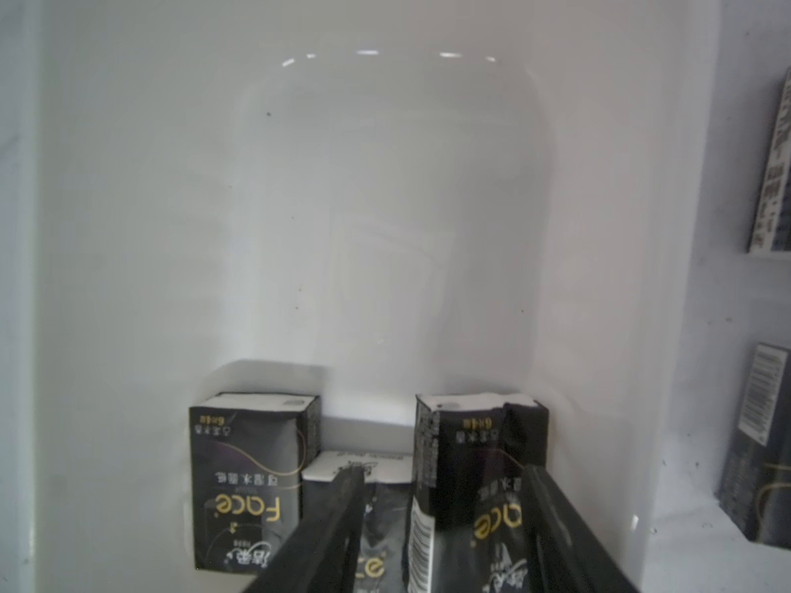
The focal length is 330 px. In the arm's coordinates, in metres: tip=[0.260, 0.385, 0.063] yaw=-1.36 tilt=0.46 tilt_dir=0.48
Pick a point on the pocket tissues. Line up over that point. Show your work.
Pocket tissues: pixel (248, 462)
Where the gripper would land: (452, 458)
Offset right in the picture ≈ -0.079 m
Offset up in the picture ≈ -0.010 m
Picture right, in the arm's axes = (cos(yaw), sin(yaw)) = (cos(-1.36), sin(-1.36)) = (0.209, -0.978)
Picture up, in the arm's axes = (-sin(yaw), cos(yaw)) = (0.978, 0.209)
Move = offset right × picture right + offset up × picture up = -0.079 × (0.209, -0.978) + (-0.010) × (0.978, 0.209) = (-0.026, 0.075) m
New position = tip + move = (0.260, 0.385) + (-0.026, 0.075) = (0.234, 0.460) m
Length of the move = √((-0.026)² + 0.075²) = 0.079 m
Lined up before moving (within 0.02 m)? 0.079 ≥ 0.02, so no
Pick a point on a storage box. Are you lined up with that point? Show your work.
Storage box: pixel (391, 205)
Where the gripper would land: (452, 458)
Offset right in the picture ≈ -0.029 m
Offset up in the picture ≈ 0.085 m
Picture right, in the arm's axes = (cos(yaw), sin(yaw)) = (cos(-1.36), sin(-1.36)) = (0.209, -0.978)
Picture up, in the arm's axes = (-sin(yaw), cos(yaw)) = (0.978, 0.209)
Move = offset right × picture right + offset up × picture up = -0.029 × (0.209, -0.978) + 0.085 × (0.978, 0.209) = (0.077, 0.046) m
New position = tip + move = (0.260, 0.385) + (0.077, 0.046) = (0.337, 0.431) m
Length of the move = √(0.077² + 0.046²) = 0.090 m
Lined up (within 0.02 m)? 0.090 ≥ 0.02, so no
